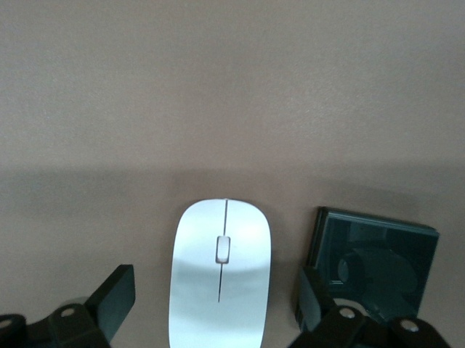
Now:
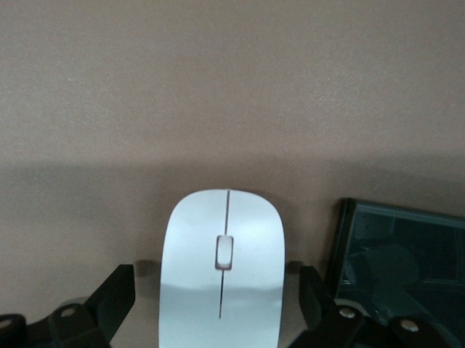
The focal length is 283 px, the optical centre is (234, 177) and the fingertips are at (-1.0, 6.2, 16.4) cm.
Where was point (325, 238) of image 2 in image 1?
[304, 239]
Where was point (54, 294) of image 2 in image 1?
[70, 283]
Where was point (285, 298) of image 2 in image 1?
[271, 288]
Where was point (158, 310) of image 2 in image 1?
[168, 294]
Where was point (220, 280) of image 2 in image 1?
[219, 272]
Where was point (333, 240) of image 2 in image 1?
[311, 241]
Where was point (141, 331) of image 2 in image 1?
[151, 314]
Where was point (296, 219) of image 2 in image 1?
[280, 223]
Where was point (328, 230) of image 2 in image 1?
[306, 233]
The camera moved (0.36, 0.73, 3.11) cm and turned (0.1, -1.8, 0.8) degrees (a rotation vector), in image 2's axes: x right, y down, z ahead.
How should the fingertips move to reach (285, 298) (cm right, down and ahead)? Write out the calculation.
Same point in image 1: (271, 288)
Lens distortion: small
With the camera's turn undone = (271, 288) rotated by (-0.1, 1.8, -0.8) degrees = (282, 289)
Parallax in y = 289 - 298 = -9 px, too small to triangulate
Depth: about 14.9 cm
Right of the camera = (x - centre x) * depth / focal length = (285 - 234) * 14.9 / 283 = 2.7 cm
Down from the camera = (y - centre y) * depth / focal length = (298 - 177) * 14.9 / 283 = 6.4 cm
Offset = (right, down, depth) - fingertips = (2.7, 6.4, 14.9) - (-1.0, 6.2, 16.4) = (3.7, 0.2, -1.5) cm
Would the fingertips close on that exact spot? maybe
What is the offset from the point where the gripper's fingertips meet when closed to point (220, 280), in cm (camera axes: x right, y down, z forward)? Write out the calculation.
Same point in image 1: (219, 272)
Lens distortion: small
With the camera's turn undone = (219, 272) rotated by (-0.1, 1.8, -0.8) degrees = (229, 273)
Parallax in x = 229 - 220 = 9 px, too small to triangulate
Depth: about 12.3 cm
Right of the camera = (x - centre x) * depth / focal length = (220 - 234) * 12.3 / 283 = -0.6 cm
Down from the camera = (y - centre y) * depth / focal length = (280 - 177) * 12.3 / 283 = 4.5 cm
Offset = (right, down, depth) - fingertips = (-0.6, 4.5, 12.3) - (-1.0, 6.2, 16.4) = (0.4, -1.7, -4.1) cm
Would the fingertips close on that exact spot? no
